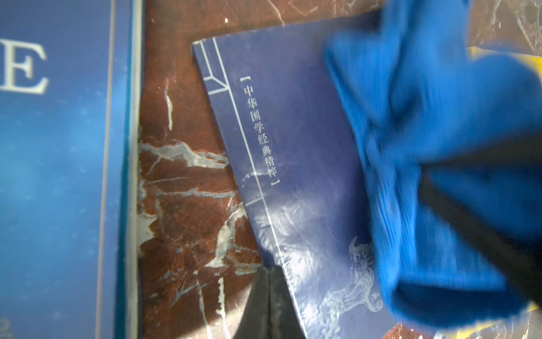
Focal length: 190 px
Q1. If the blue cloth @ (430, 105) were nudged away from the picture's centre line, which way would it travel, right or left?
A1. right

Q2. Scanning this image right to left, as in Arabic, would you reach the blue cloth @ (430, 105) before or after the centre?
A2. before

Q3. Which side of the book @ (70, 64) do I put my fingers on to slide it farther from the gripper, right or left, in the camera view?
A3. right

